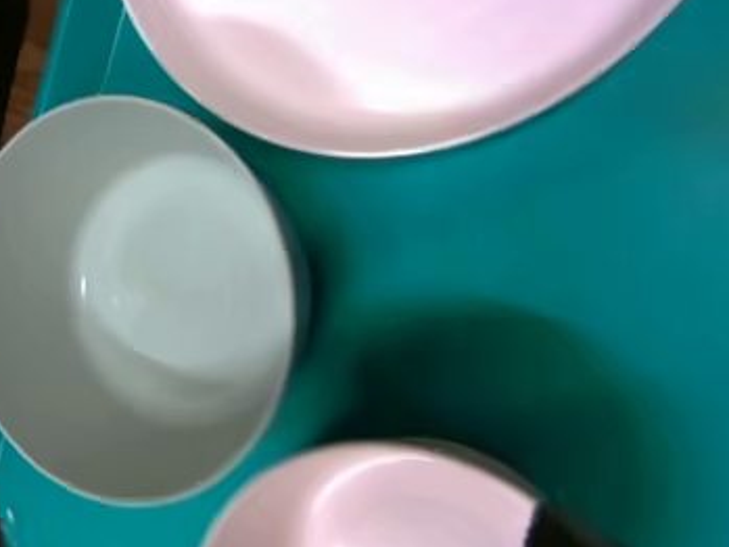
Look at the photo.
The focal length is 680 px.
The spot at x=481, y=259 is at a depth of 20.8 centimeters.
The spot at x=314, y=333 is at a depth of 22.3 centimeters.
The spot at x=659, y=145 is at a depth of 19.5 centimeters.
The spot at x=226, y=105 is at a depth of 20.8 centimeters.
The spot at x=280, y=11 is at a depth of 21.6 centimeters.
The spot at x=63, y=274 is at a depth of 23.4 centimeters.
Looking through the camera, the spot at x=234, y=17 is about 21.9 centimeters away.
